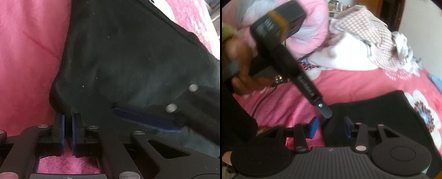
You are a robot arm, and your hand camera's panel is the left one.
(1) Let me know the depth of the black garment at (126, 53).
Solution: In this image, the depth of the black garment at (126, 53) is roughly 0.261 m.
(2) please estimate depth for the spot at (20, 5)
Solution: The camera depth at the spot at (20, 5) is 0.184 m.
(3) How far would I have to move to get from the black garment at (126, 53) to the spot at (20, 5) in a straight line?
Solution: The real-world distance between the black garment at (126, 53) and the spot at (20, 5) is approximately 0.141 m.
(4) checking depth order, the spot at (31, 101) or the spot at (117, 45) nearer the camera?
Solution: For the spot at (31, 101) versus the spot at (117, 45), closer to the camera is the spot at (31, 101).
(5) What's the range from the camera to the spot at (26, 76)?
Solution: By my estimate, the spot at (26, 76) is 0.169 m from the camera.
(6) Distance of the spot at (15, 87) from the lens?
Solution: In this image, the depth of the spot at (15, 87) is roughly 0.159 m.
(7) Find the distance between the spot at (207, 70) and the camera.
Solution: The range from the camera to the spot at (207, 70) is 0.438 m.
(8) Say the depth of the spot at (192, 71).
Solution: The spot at (192, 71) lies at roughly 0.387 m from the camera.
